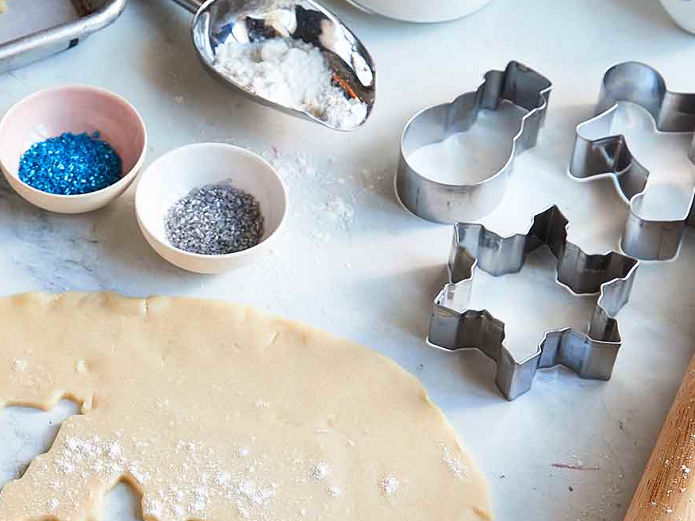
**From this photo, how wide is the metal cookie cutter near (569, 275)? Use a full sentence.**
Width-wise, the metal cookie cutter near (569, 275) comes in at 8.8 centimeters.

